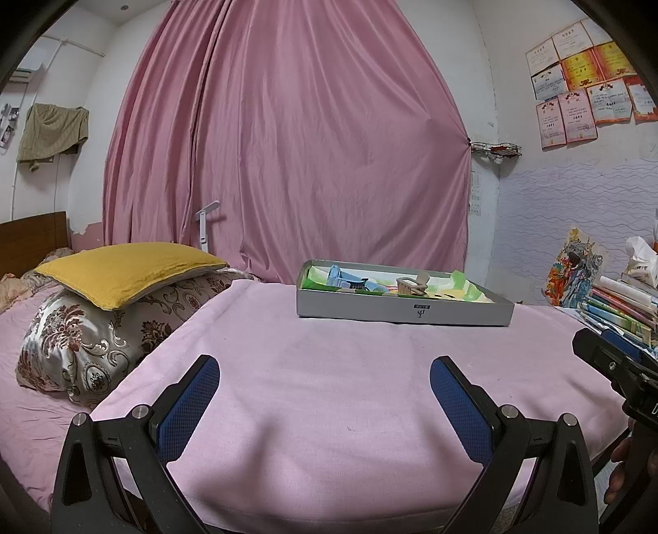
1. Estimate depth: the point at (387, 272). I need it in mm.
551
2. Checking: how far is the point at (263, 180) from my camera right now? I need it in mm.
1265
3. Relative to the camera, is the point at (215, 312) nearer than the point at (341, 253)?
yes
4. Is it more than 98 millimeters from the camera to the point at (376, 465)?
yes
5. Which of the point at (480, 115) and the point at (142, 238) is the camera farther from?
point at (142, 238)
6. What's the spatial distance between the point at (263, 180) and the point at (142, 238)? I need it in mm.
933
